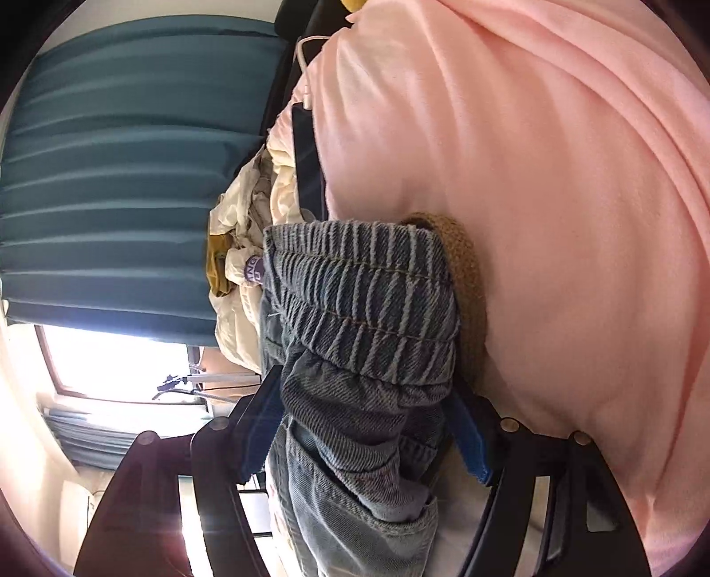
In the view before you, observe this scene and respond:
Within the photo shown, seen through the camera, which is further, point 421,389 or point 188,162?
point 188,162

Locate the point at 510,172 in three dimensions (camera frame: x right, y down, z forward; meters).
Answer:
(0.042, -0.035, 0.061)

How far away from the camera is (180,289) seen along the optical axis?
1.138 metres

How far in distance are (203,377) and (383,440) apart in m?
1.331

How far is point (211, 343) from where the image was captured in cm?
127.4

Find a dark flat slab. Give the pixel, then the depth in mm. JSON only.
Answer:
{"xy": [306, 164], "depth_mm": 229}

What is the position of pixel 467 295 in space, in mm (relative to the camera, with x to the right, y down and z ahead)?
(33, -1, 80)

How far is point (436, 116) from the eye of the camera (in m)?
0.080

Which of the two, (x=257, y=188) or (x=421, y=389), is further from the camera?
(x=257, y=188)

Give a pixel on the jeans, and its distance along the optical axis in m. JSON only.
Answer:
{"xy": [359, 302], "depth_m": 0.087}

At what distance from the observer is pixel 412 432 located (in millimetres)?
98

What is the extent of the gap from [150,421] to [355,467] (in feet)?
6.702

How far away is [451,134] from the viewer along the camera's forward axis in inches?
3.01

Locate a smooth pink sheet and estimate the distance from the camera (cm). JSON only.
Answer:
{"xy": [532, 177], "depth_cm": 5.6}

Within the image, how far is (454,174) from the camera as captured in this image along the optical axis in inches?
3.15

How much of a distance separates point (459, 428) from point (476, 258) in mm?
57

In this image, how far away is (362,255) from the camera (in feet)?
0.291

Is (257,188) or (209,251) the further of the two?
(209,251)

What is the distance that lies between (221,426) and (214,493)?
0.029 metres

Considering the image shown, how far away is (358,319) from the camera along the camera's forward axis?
0.286ft
